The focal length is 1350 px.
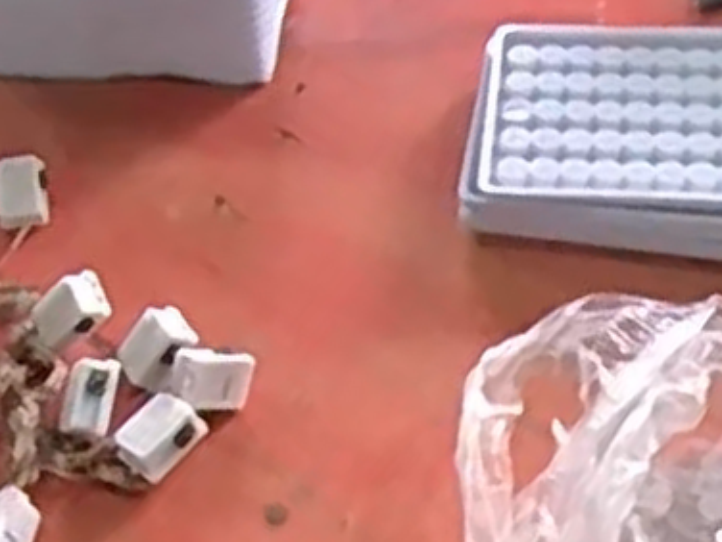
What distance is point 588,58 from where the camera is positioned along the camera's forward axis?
0.548m

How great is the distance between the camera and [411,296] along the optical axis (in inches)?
20.24

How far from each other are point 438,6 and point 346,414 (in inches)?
9.19

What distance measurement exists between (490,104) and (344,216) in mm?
73

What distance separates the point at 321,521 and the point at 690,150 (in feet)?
0.648

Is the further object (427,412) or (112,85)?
(112,85)

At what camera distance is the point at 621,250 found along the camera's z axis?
517 mm

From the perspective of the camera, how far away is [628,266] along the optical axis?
0.518 m

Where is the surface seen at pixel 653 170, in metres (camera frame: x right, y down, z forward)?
(0.109, -0.038, 0.508)

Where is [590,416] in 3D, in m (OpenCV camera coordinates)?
(0.070, 0.044, 0.412)

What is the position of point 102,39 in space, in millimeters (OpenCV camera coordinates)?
(-110, -98, 572)

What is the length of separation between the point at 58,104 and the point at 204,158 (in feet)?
0.244

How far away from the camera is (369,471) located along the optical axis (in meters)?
0.464

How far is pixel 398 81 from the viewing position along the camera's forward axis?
0.593 meters

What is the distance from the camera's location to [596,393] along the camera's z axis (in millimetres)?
414

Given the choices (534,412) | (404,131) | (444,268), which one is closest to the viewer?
(534,412)

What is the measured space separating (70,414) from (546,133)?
20.9 centimetres

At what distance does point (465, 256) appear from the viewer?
20.52 inches

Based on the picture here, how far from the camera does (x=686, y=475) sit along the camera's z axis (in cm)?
45.4

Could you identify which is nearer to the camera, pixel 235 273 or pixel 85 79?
pixel 235 273

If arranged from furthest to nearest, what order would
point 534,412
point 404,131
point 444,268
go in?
point 404,131 → point 444,268 → point 534,412

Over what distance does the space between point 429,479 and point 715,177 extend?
0.157 m

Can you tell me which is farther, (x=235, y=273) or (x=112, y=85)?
(x=112, y=85)
